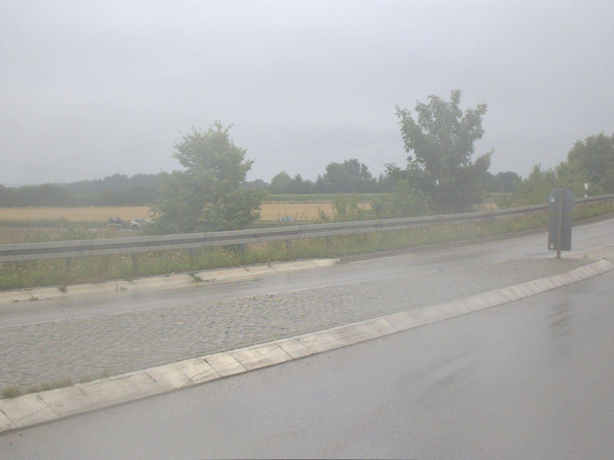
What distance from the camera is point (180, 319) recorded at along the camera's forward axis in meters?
15.4

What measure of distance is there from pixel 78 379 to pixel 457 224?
99.4 ft

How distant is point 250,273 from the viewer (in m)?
27.8

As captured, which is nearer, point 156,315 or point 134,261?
point 156,315

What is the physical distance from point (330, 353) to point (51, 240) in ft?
46.5

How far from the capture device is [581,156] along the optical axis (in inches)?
3135

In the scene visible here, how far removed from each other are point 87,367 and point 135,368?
41cm

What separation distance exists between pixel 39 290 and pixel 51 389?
12823mm

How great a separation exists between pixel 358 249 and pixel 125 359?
21086mm

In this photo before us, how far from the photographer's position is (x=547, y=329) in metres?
16.8

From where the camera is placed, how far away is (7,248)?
22.3 metres

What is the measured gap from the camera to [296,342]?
13.5 meters

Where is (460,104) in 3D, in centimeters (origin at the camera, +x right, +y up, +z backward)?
(587, 479, -5030)

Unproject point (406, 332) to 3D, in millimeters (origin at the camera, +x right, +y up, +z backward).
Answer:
(1198, -1221, -15762)

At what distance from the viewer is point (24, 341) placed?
43.0 feet

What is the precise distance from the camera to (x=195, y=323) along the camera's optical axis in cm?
1501

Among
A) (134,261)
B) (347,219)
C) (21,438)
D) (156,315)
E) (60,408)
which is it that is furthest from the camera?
(347,219)

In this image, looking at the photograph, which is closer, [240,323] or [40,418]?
[40,418]

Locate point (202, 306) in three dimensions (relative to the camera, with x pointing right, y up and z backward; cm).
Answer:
(-140, -102, -1770)

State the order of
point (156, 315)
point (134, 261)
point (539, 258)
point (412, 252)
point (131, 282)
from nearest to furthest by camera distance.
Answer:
point (156, 315), point (131, 282), point (134, 261), point (539, 258), point (412, 252)

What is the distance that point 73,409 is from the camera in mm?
9629

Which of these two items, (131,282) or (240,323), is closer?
(240,323)

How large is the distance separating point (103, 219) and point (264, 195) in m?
7.92
